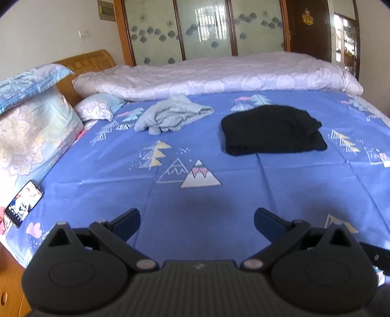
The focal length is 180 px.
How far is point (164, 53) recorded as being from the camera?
1916 mm

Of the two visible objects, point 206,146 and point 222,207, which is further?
point 206,146

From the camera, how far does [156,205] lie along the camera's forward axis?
353 mm

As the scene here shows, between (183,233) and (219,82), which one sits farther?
(219,82)

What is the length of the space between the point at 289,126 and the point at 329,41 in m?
2.945

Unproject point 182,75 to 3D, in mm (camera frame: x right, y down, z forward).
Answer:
(-106, -593, 1052)

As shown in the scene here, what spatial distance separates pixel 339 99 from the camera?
71.5cm

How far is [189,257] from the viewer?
25.7cm

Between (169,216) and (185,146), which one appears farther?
(185,146)

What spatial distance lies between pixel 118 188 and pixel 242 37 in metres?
2.250

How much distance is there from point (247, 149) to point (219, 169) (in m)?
0.086

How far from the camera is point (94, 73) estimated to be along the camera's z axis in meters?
1.070

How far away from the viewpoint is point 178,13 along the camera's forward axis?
158.9cm

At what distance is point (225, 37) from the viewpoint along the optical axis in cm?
179.7

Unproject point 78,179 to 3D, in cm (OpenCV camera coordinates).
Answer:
(-36.5, 3.5, 46.0)

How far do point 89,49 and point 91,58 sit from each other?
182 mm

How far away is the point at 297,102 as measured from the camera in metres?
0.707

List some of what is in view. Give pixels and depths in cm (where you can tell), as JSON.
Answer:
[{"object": "crumpled light grey garment", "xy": [171, 114], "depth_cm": 57.3}, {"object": "blue patterned bedsheet", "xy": [195, 202], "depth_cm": 34.7}, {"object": "phone", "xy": [24, 202]}, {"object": "wooden headboard", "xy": [88, 63], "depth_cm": 111.9}, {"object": "rolled pale quilt", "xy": [219, 76], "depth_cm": 91.3}]
